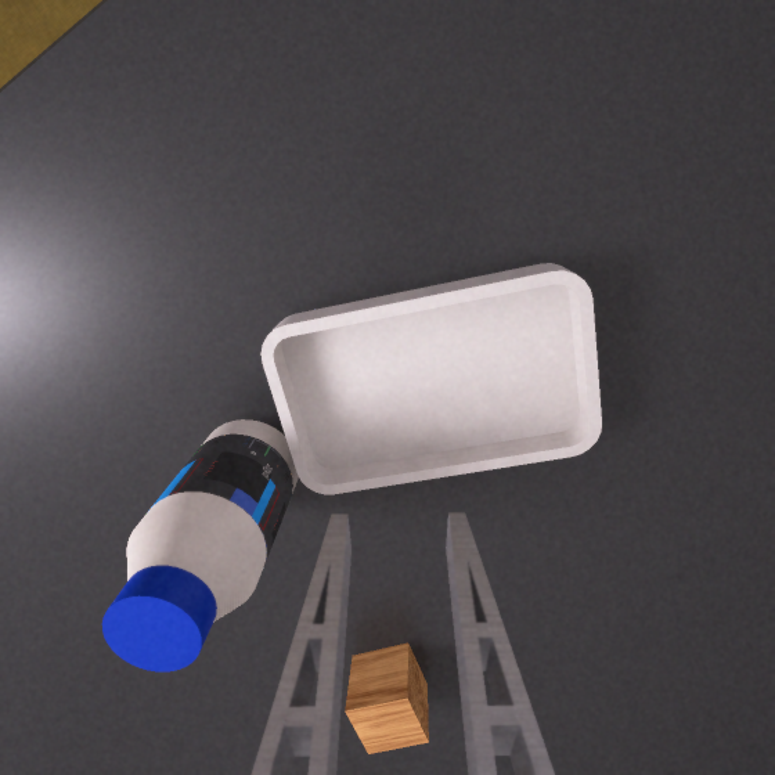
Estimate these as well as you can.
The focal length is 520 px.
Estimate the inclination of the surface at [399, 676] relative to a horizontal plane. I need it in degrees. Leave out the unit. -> 90
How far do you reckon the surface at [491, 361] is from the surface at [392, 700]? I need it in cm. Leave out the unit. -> 17
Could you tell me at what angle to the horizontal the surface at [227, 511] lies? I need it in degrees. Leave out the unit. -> 90
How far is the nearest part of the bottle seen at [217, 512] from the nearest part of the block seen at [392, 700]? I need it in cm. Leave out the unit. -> 11
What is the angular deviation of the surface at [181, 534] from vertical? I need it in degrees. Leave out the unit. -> 28
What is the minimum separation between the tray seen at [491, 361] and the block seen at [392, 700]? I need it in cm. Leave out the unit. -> 11
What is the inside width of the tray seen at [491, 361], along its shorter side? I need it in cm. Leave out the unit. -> 7
